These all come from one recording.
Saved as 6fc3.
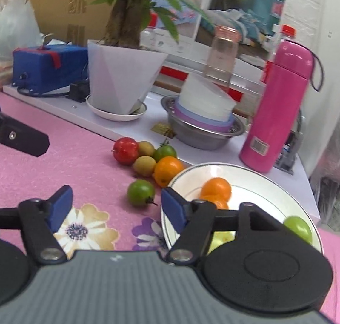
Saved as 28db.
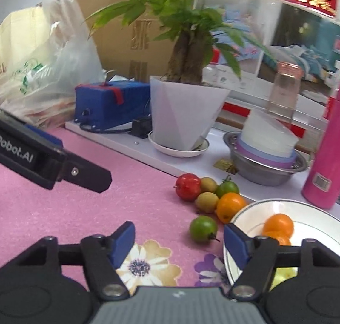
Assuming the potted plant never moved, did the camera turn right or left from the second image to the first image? right
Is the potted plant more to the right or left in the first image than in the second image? left
